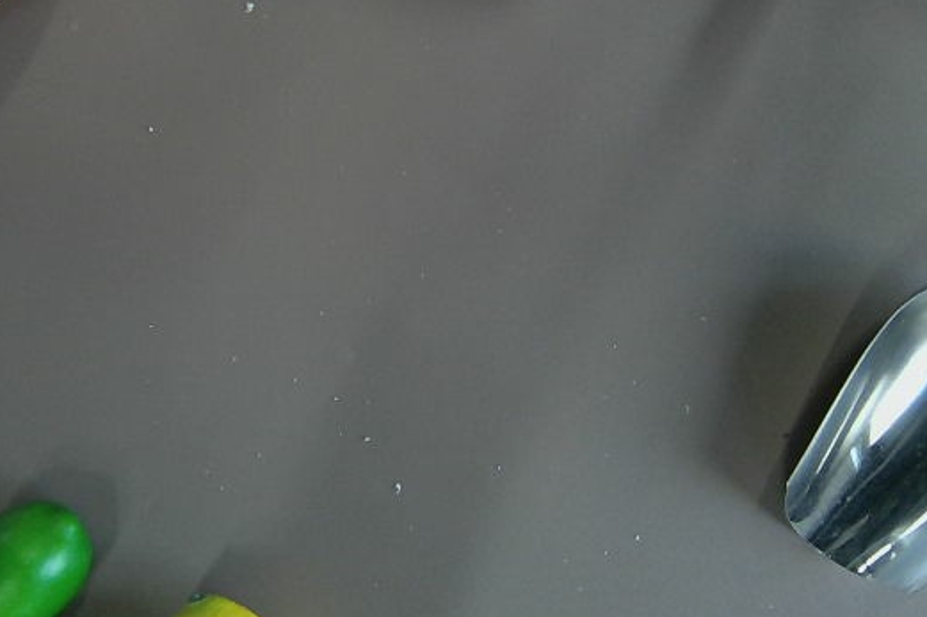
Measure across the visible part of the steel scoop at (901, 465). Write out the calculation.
Actual size ≈ 12.2 cm
Endpoints: (901, 308), (901, 587)
Size in pixels = 587 - 308 = 279 px
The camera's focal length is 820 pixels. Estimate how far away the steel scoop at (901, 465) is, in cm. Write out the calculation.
Distance = focal length * actual size / size in pixels = 820 * 12.2 / 279 = 35.9 cm
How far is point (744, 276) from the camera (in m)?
0.394
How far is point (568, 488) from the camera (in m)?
0.388
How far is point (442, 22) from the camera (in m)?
0.424
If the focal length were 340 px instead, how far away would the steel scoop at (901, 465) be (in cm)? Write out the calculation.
Distance = focal length * actual size / size in pixels = 340 * 12.2 / 279 = 14.9 cm
